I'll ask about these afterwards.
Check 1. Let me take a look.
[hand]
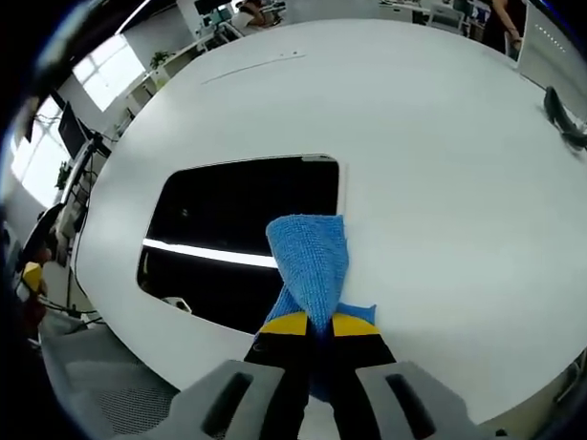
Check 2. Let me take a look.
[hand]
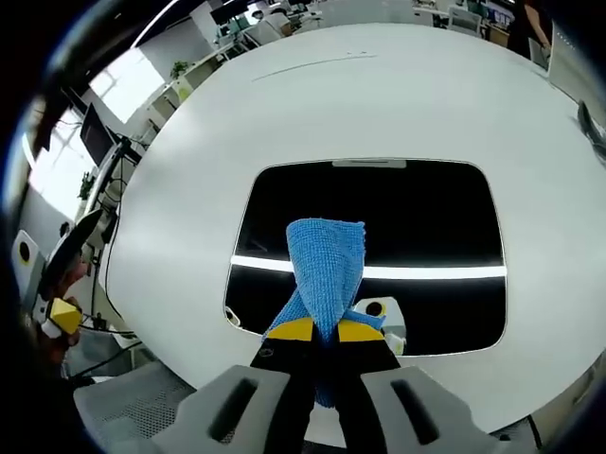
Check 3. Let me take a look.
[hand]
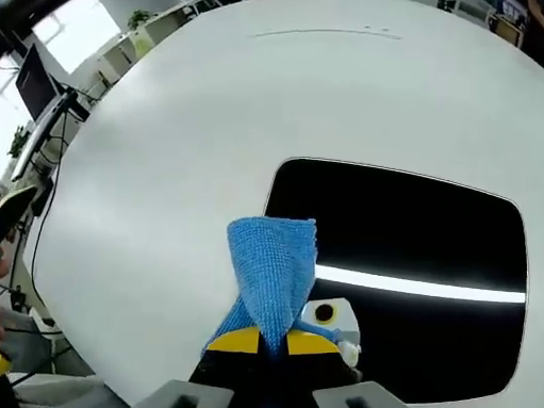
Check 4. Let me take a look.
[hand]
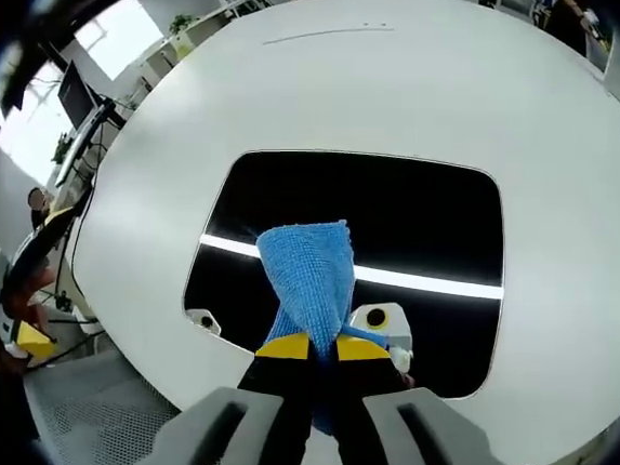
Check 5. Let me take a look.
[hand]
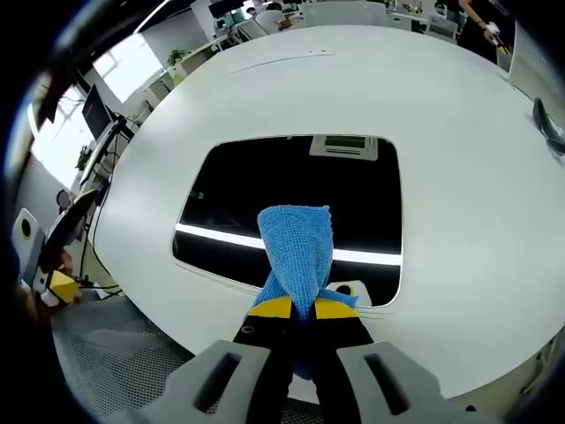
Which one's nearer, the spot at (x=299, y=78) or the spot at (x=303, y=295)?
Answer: spot at (x=303, y=295)
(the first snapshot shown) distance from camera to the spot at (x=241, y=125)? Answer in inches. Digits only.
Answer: 9
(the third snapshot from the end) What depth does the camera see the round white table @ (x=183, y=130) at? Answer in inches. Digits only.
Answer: 9
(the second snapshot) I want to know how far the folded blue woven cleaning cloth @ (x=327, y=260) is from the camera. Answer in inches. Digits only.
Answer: 4
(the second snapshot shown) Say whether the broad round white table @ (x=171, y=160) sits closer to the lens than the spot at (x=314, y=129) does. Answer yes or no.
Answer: no
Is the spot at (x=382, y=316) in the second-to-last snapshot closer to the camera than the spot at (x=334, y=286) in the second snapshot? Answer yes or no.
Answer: no
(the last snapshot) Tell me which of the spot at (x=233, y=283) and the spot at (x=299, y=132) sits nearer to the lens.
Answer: spot at (x=233, y=283)
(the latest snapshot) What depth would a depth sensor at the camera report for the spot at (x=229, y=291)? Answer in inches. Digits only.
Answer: 6
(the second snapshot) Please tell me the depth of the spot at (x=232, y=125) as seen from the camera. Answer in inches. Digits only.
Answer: 11
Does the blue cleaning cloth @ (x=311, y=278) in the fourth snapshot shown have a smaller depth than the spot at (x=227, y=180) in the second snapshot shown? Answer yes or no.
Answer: yes
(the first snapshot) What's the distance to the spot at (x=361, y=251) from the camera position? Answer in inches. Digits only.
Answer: 5
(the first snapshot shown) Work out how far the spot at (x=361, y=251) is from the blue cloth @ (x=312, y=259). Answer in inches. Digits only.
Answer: 2
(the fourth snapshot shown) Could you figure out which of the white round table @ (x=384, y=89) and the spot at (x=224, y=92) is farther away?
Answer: spot at (x=224, y=92)
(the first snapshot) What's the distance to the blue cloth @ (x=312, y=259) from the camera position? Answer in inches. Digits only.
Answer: 4
